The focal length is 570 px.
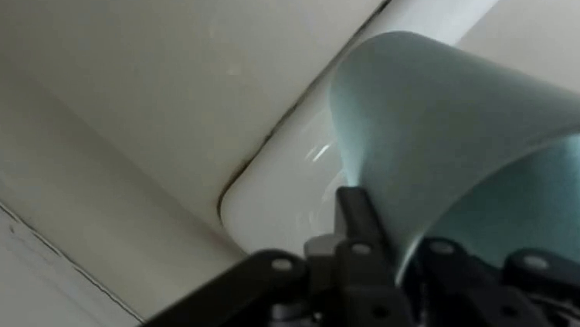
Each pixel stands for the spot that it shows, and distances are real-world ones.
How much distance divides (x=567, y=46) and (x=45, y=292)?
443mm

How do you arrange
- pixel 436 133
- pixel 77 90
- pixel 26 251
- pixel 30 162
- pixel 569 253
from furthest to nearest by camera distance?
pixel 77 90
pixel 30 162
pixel 26 251
pixel 569 253
pixel 436 133

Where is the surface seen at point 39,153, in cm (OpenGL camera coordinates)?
(-17.1, 0.7, -38.0)

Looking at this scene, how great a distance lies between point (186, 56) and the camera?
1.243ft

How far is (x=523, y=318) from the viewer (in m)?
0.097

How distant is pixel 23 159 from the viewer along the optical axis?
370 mm

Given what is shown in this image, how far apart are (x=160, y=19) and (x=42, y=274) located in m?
0.179

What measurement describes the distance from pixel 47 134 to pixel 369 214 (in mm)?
310

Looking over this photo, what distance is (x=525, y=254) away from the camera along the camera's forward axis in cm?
12.5

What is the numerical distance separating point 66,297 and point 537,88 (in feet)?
0.974

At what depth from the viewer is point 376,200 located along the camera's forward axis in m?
0.155

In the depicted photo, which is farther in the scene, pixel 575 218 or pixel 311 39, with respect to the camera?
pixel 311 39

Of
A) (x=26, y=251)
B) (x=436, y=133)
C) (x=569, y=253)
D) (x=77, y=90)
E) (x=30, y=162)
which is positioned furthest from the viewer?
(x=77, y=90)

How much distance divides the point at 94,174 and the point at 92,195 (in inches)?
0.72

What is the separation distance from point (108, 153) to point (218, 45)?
119mm

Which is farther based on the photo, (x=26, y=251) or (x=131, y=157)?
(x=131, y=157)

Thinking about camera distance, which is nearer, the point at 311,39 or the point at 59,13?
the point at 311,39

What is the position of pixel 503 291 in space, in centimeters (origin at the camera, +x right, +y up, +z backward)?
(3.9, -2.4, -10.6)

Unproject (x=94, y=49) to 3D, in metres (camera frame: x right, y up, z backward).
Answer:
(-0.137, 0.080, -0.392)

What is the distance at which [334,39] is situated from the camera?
0.351m

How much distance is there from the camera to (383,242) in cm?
13.6

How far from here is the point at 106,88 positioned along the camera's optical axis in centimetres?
40.2

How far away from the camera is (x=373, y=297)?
0.102 meters
